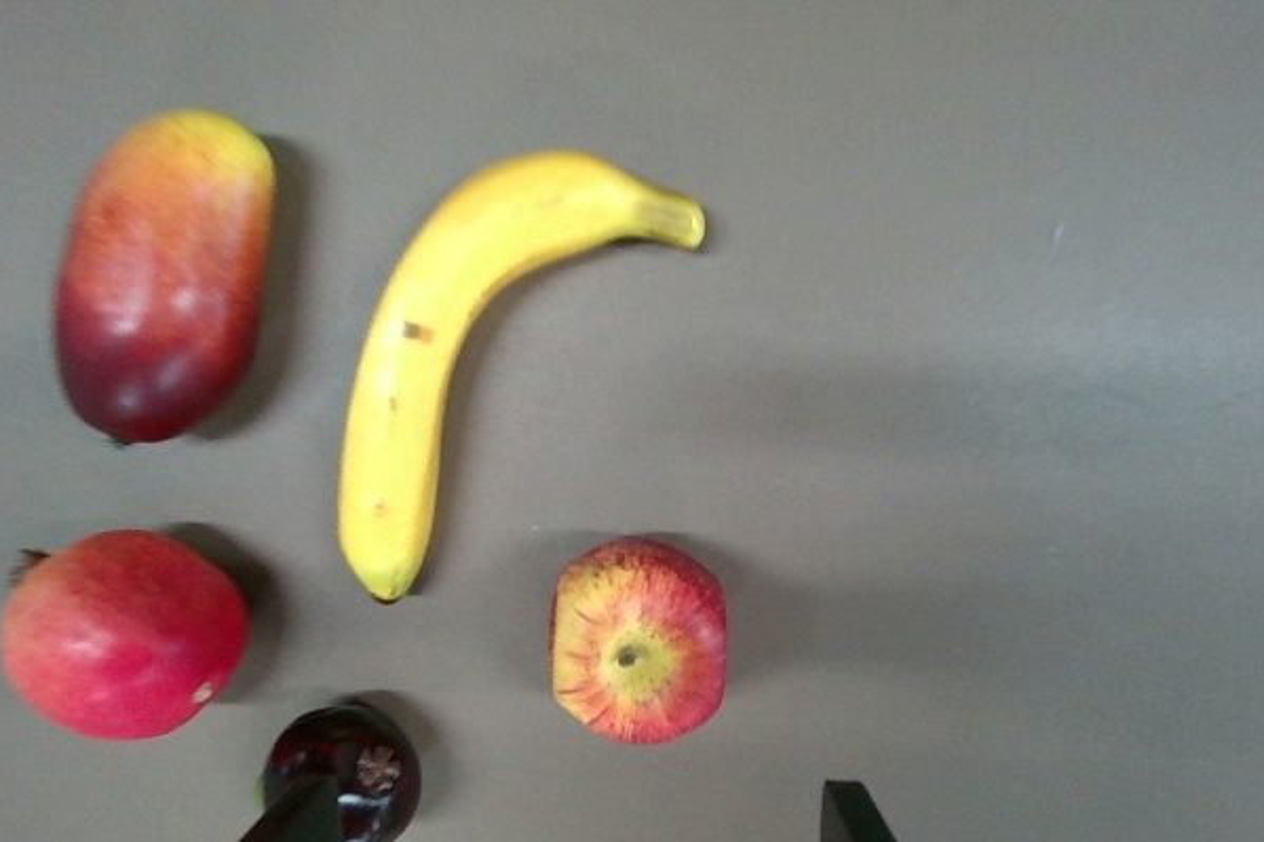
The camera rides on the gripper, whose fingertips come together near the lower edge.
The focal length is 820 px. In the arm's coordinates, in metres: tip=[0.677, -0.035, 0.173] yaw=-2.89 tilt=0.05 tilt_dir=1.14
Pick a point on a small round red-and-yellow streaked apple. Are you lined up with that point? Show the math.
Small round red-and-yellow streaked apple: pixel (640, 613)
Spot straight below the gripper: (612, 656)
Offset right in the image ~ 0.010 m
Offset up in the image ~ 0.014 m
Image right, in the arm's axes = (cos(yaw), sin(yaw)) = (cos(-2.89), sin(-2.89)) = (-0.969, -0.249)
Image up, in the arm's axes = (-sin(yaw), cos(yaw)) = (0.249, -0.969)
Move = offset right * image right + offset up * image up = 0.010 * (-0.969, -0.249) + 0.014 * (0.249, -0.969) = (-0.006, -0.016) m
Target = tip + move = (0.677, -0.035) + (-0.006, -0.016) = (0.671, -0.051) m
Distance to move = sqrt((-0.006)**2 + (-0.016)**2) = 0.017 m
Lined up (within 0.02 m)? 0.017 < 0.02, so yes
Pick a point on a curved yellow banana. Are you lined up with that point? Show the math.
Curved yellow banana: pixel (537, 209)
Spot straight below the gripper: (612, 656)
Offset right in the image ~ -0.023 m
Offset up in the image ~ 0.151 m
Image right, in the arm's axes = (cos(yaw), sin(yaw)) = (cos(-2.89), sin(-2.89)) = (-0.969, -0.249)
Image up, in the arm's axes = (-sin(yaw), cos(yaw)) = (0.249, -0.969)
Move = offset right * image right + offset up * image up = -0.023 * (-0.969, -0.249) + 0.151 * (0.249, -0.969) = (0.060, -0.141) m
Target = tip + move = (0.677, -0.035) + (0.060, -0.141) = (0.737, -0.176) m
Distance to move = sqrt(0.060**2 + (-0.141)**2) = 0.153 m
Lined up (within 0.02 m)? 0.153 >= 0.02, so no
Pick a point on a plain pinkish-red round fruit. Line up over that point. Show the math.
Plain pinkish-red round fruit: pixel (125, 632)
Spot straight below the gripper: (612, 656)
Offset right in the image ~ -0.170 m
Offset up in the image ~ 0.010 m
Image right, in the arm's axes = (cos(yaw), sin(yaw)) = (cos(-2.89), sin(-2.89)) = (-0.969, -0.249)
Image up, in the arm's axes = (-sin(yaw), cos(yaw)) = (0.249, -0.969)
Move = offset right * image right + offset up * image up = -0.170 * (-0.969, -0.249) + 0.010 * (0.249, -0.969) = (0.167, 0.033) m
Target = tip + move = (0.677, -0.035) + (0.167, 0.033) = (0.844, -0.002) m
Distance to move = sqrt(0.167**2 + 0.033**2) = 0.170 m
Lined up before moving (within 0.02 m)? 0.170 >= 0.02, so no
